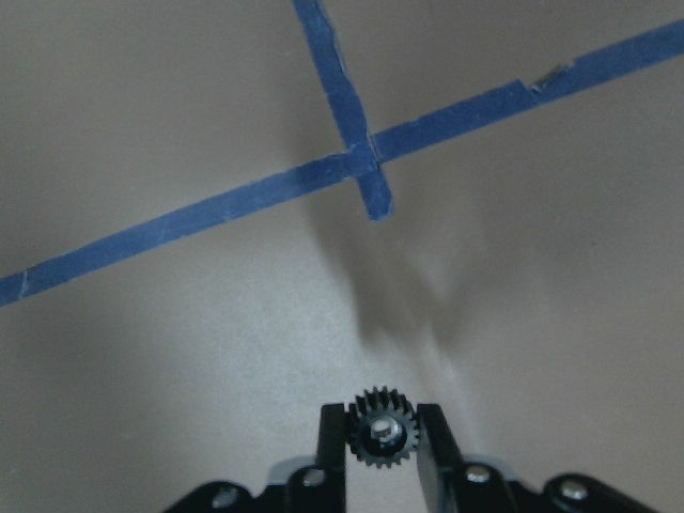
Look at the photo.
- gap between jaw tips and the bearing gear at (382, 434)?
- 0.7 cm
